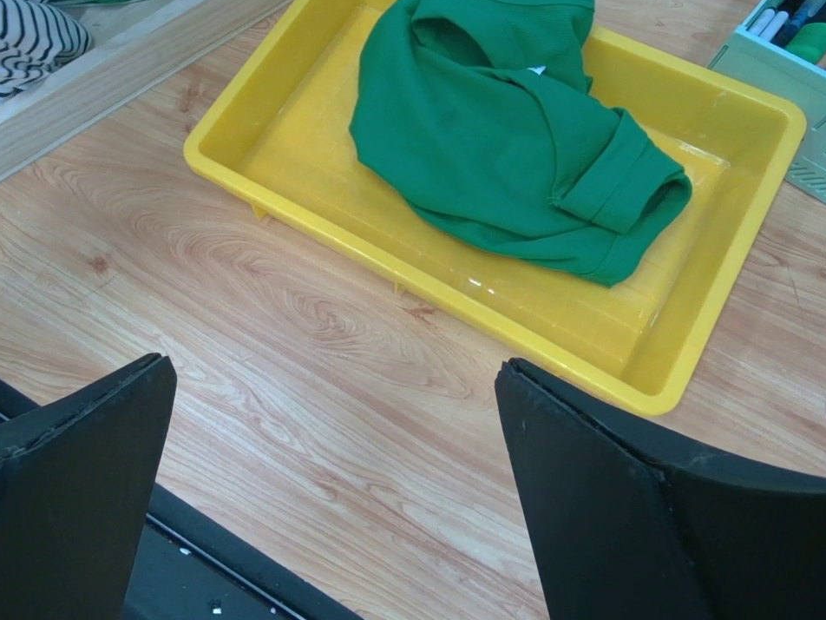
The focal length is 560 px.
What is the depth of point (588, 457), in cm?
9.4
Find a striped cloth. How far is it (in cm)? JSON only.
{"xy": [4, 35], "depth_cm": 38.5}
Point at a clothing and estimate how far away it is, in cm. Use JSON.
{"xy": [528, 169], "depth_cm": 40.0}
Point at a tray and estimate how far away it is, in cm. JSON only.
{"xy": [617, 339], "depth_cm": 40.2}
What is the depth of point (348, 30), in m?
0.50
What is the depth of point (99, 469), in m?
0.11
